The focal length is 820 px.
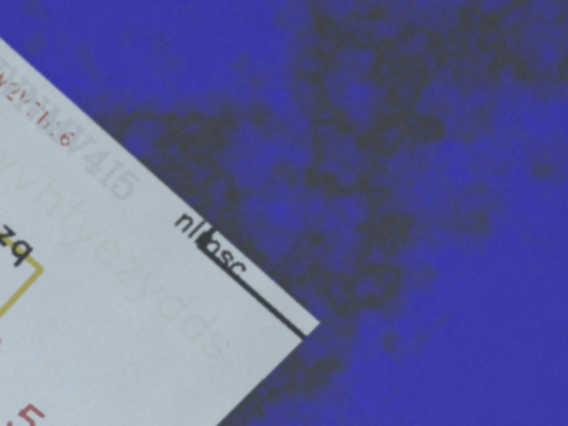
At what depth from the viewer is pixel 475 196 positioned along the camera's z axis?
17.1cm

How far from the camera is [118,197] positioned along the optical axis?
0.531 ft

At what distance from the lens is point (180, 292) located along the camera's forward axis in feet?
0.553

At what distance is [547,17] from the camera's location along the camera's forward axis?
6.41 inches

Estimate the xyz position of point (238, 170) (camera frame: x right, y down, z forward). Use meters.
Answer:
(-0.009, -0.008, 0.163)

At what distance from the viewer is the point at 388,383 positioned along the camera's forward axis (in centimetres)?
17.9

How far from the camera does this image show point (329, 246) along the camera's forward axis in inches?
6.69

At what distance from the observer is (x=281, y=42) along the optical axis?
0.518 ft

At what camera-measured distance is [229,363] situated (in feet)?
0.570

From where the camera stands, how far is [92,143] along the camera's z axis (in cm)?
15.8
